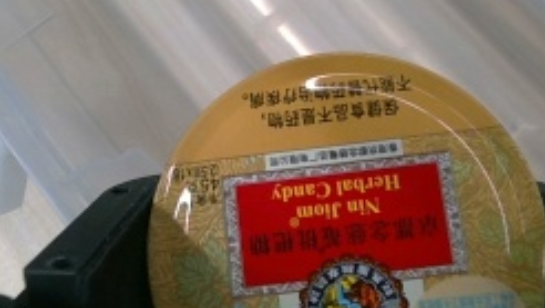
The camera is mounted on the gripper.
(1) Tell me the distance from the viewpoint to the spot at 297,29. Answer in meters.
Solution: Its depth is about 0.240 meters.
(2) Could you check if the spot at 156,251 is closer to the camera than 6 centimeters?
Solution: no
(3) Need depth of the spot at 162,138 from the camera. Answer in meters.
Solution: Maybe 0.228 meters.
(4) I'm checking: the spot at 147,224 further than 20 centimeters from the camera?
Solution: no
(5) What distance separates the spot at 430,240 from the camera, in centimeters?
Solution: Estimated at 7.5 centimeters.
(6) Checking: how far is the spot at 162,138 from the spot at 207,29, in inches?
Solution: Close to 2.3 inches.
